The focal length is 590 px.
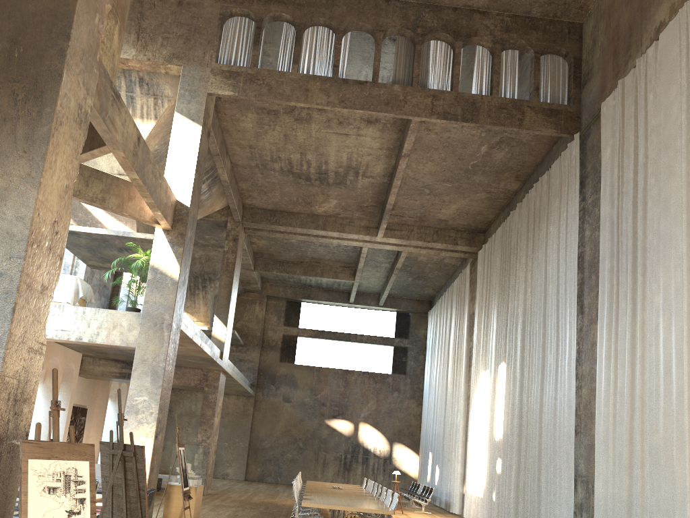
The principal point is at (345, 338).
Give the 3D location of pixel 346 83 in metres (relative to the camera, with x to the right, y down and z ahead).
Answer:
(0.04, -5.46, 12.64)

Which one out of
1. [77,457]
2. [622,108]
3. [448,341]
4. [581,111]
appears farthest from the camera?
[448,341]

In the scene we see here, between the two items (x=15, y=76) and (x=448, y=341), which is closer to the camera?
(x=15, y=76)

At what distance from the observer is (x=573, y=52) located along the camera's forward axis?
13.1 m

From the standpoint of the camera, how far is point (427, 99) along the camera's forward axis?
12.7 meters

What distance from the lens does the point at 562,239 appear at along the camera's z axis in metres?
12.6

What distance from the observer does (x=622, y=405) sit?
944 cm

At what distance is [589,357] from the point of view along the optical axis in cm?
1115

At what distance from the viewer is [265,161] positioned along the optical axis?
16420mm

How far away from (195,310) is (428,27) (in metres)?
15.9

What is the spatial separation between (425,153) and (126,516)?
11.9 meters

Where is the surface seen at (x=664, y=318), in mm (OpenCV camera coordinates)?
(4578, -303, 8496)

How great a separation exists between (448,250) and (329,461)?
12.0 meters

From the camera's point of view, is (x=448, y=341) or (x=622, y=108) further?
(x=448, y=341)

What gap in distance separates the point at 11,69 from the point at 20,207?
1.22m

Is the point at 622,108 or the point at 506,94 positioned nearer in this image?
the point at 622,108

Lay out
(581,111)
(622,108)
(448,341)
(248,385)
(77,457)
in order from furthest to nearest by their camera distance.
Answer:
(248,385) > (448,341) > (581,111) > (622,108) > (77,457)

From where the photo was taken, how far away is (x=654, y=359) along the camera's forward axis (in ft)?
28.4

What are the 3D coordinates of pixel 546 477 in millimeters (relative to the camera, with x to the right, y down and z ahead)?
(4144, 2832, 12161)

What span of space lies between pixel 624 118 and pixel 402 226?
32.5 ft

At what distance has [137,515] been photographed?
6.35 meters

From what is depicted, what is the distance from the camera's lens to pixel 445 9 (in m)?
13.1

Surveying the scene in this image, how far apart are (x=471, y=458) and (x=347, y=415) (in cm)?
1073
